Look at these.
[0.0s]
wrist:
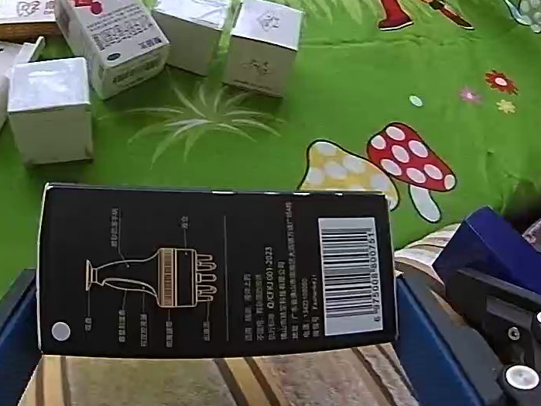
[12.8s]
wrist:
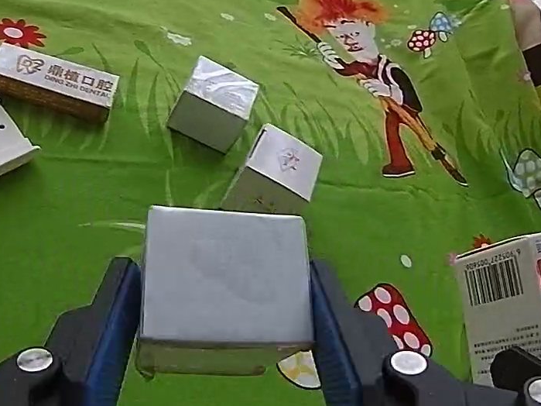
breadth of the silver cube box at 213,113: 4 cm
